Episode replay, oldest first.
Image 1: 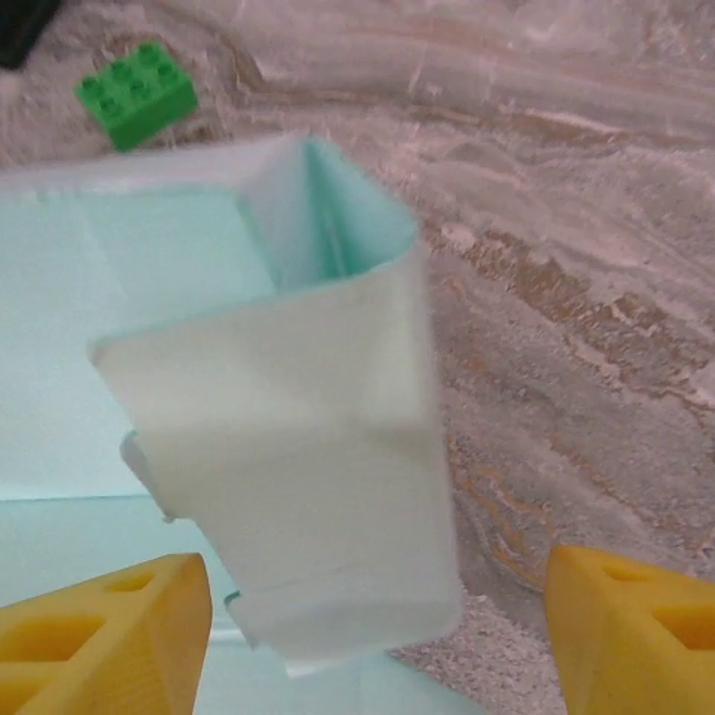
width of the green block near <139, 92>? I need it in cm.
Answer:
4.9 cm
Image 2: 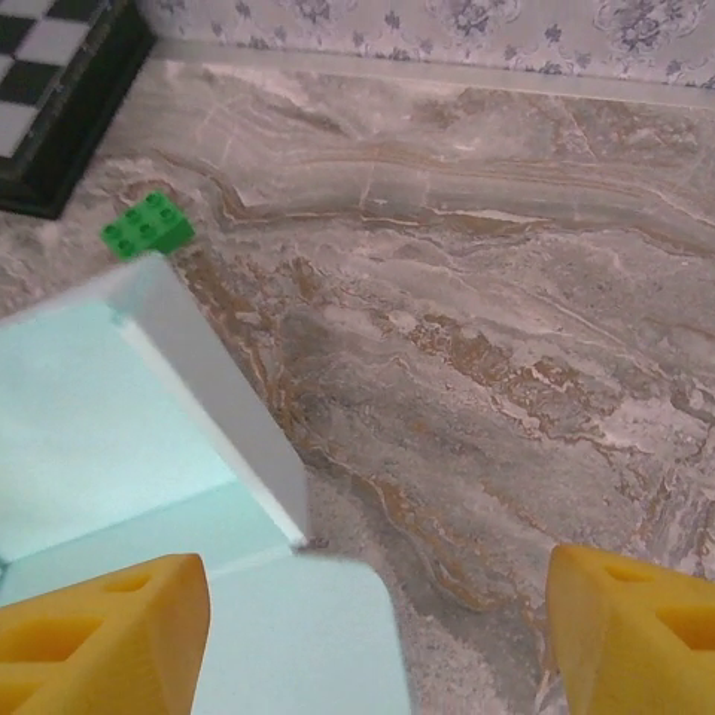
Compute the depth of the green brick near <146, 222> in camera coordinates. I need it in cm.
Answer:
36.1 cm
